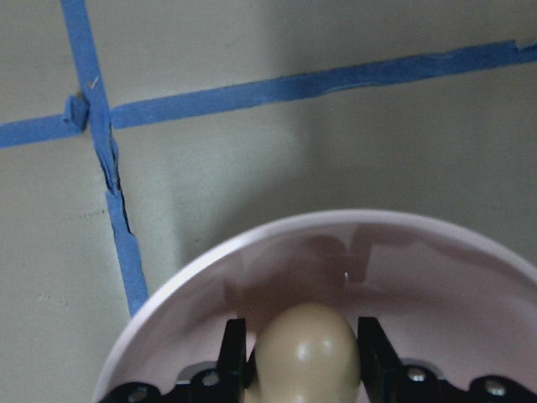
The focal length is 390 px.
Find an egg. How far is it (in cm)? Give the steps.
Pixel: (306, 348)
Opposite edges: (255, 353), (357, 353)
Size in the image = 357 - 255 = 102 px
Real size ~ 3.5 cm
Depth = focal length * real size / size in the image = 390 * 3.5 / 102 = 13.4 cm
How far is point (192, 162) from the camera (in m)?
0.167
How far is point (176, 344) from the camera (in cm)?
15.8
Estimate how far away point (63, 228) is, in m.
0.171
